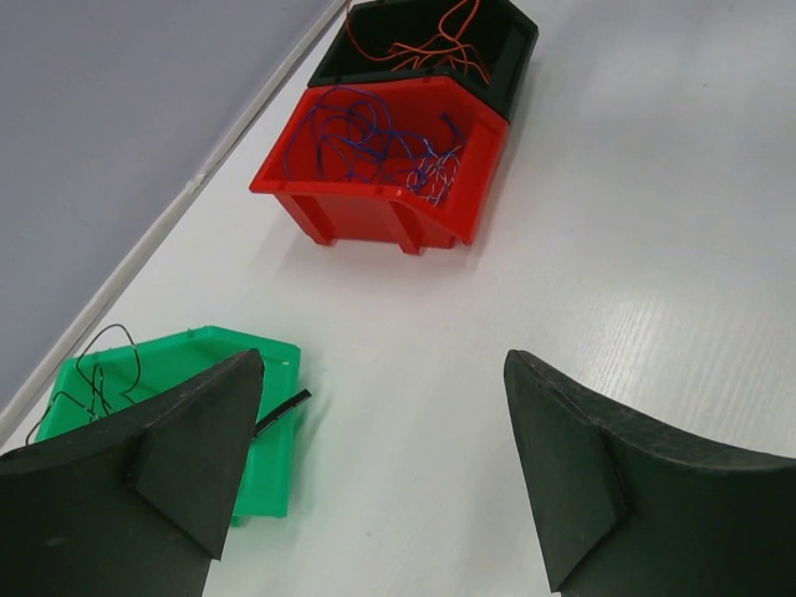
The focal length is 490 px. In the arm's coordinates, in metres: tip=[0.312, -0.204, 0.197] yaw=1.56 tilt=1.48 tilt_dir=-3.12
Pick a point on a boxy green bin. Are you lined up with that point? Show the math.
Boxy green bin: at (172, 360)
Going straight down, the gripper lands at: (504, 487)
Gap right in the image ~ -0.219 m
Gap up in the image ~ 0.094 m
Image right, in the arm's axes = (cos(yaw), sin(yaw)) = (cos(1.56), sin(1.56)) = (0.011, 1.000)
Image up, in the arm's axes = (-sin(yaw), cos(yaw)) = (-1.000, 0.011)
Move = gap right * image right + gap up * image up = -0.219 * (0.011, 1.000) + 0.094 * (-1.000, 0.011) = (-0.096, -0.218) m
New position = tip + move = (0.312, -0.204) + (-0.096, -0.218) = (0.216, -0.422) m
Distance to move = sqrt((-0.096)**2 + (-0.218)**2) = 0.238 m
Lined up (within 0.02 m)? 0.238 >= 0.02, so no
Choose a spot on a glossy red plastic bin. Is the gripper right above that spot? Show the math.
Glossy red plastic bin: at (330, 210)
Going straight down, the gripper lands at: (504, 487)
Gap right in the image ~ -0.105 m
Gap up in the image ~ 0.215 m
Image right, in the arm's axes = (cos(yaw), sin(yaw)) = (cos(1.56), sin(1.56)) = (0.011, 1.000)
Image up, in the arm's axes = (-sin(yaw), cos(yaw)) = (-1.000, 0.011)
Move = gap right * image right + gap up * image up = -0.105 * (0.011, 1.000) + 0.215 * (-1.000, 0.011) = (-0.216, -0.103) m
New position = tip + move = (0.312, -0.204) + (-0.216, -0.103) = (0.096, -0.307) m
Distance to move = sqrt((-0.216)**2 + (-0.103)**2) = 0.239 m
Lined up (within 0.02 m)? 0.239 >= 0.02, so no
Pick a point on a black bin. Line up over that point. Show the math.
Black bin: at (501, 31)
Going straight down, the gripper lands at: (504, 487)
Gap right in the image ~ 0.056 m
Gap up in the image ~ 0.384 m
Image right, in the arm's axes = (cos(yaw), sin(yaw)) = (cos(1.56), sin(1.56)) = (0.011, 1.000)
Image up, in the arm's axes = (-sin(yaw), cos(yaw)) = (-1.000, 0.011)
Move = gap right * image right + gap up * image up = 0.056 * (0.011, 1.000) + 0.384 * (-1.000, 0.011) = (-0.383, 0.060) m
New position = tip + move = (0.312, -0.204) + (-0.383, 0.060) = (-0.071, -0.144) m
Distance to move = sqrt((-0.383)**2 + 0.060**2) = 0.388 m
Already lined up (within 0.02 m)? 0.388 >= 0.02, so no
